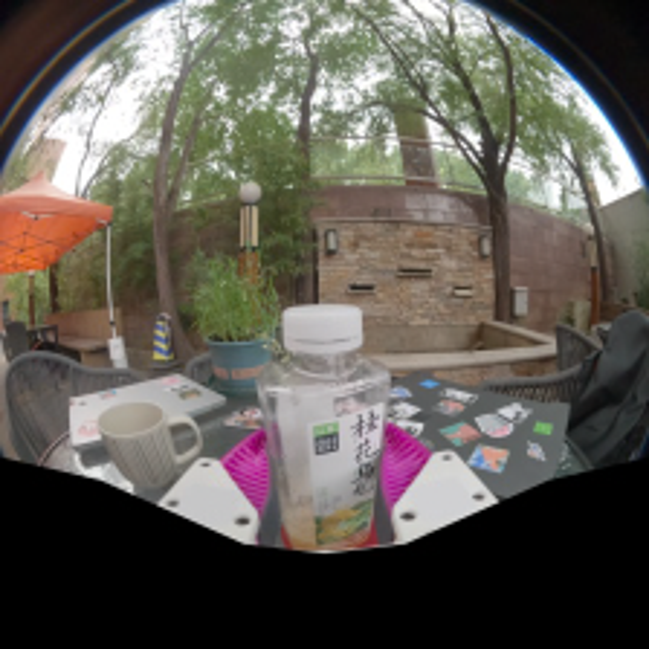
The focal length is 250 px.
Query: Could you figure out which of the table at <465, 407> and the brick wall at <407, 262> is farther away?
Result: the brick wall
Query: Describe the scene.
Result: This is an outdoor patio seen through a fisheye lens, with a clear bottle held up close between the gripper's fingers. A mug, a potted plant and sticker-covered items sit on a table behind it, with woven chairs around. Farther back are trees, a stone wall and an orange canopy.
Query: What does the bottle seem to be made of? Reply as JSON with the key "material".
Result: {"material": "plastic"}
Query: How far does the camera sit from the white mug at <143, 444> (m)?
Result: about 0.17 m
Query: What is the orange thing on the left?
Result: It is a canopy tent.
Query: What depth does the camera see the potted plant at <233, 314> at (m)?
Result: about 0.46 m
